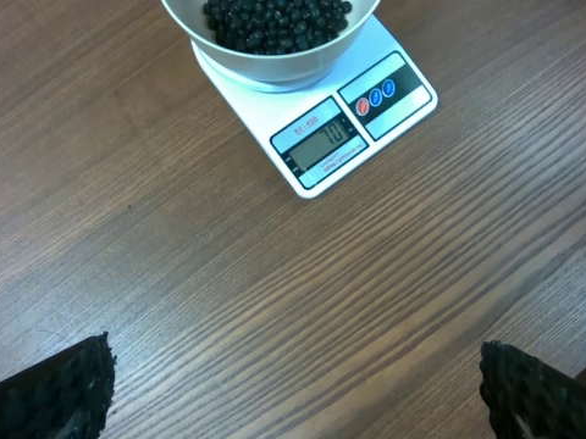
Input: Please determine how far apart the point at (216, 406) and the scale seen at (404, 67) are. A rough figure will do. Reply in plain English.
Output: 32 centimetres
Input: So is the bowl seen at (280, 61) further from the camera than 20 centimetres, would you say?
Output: Yes
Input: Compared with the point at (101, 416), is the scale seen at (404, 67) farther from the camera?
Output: Yes
